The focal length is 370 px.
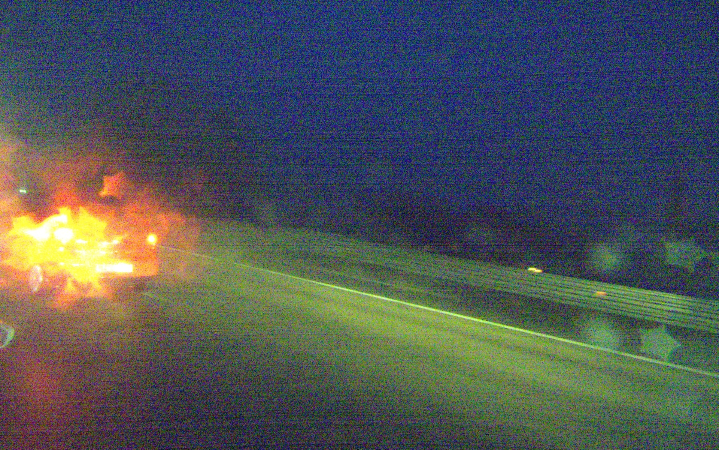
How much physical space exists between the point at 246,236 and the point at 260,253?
4.18 feet

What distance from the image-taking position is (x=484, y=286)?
11482 mm

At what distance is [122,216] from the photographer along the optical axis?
4.88m

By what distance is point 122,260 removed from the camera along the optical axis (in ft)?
15.2

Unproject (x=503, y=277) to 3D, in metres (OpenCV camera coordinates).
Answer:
(4.33, 1.23, 11.19)

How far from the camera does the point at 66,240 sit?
4928 millimetres

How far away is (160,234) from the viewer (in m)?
5.54

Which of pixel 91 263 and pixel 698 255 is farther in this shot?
pixel 698 255

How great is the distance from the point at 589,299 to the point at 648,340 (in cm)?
152

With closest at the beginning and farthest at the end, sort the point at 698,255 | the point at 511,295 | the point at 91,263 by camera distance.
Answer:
the point at 91,263 < the point at 511,295 < the point at 698,255

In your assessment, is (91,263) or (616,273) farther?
(616,273)

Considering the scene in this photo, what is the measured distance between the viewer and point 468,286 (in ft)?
40.5

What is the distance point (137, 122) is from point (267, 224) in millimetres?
21788

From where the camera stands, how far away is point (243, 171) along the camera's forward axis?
123 feet

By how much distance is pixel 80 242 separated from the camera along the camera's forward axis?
15.4ft

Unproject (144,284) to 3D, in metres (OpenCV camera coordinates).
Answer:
(-2.84, 0.62, 4.84)

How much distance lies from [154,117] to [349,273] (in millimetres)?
32806

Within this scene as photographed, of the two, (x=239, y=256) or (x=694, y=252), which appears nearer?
(x=694, y=252)

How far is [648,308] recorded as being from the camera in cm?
933

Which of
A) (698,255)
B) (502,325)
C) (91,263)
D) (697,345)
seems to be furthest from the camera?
(698,255)

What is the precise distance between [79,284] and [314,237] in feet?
34.8

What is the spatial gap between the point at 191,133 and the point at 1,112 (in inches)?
896

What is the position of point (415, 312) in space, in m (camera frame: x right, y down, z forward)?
(1.30, 1.80, 8.93)
